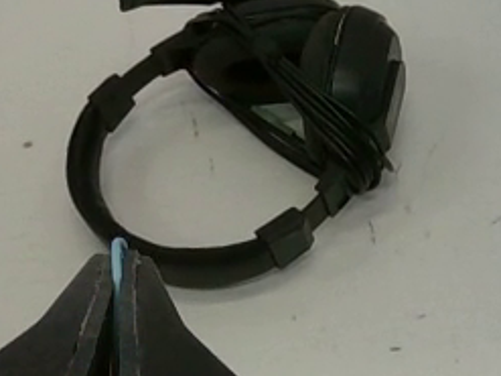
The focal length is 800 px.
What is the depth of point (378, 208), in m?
0.433
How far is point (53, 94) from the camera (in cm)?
55.1
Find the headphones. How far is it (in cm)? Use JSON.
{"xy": [307, 53], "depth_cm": 42.0}
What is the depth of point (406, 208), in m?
0.429
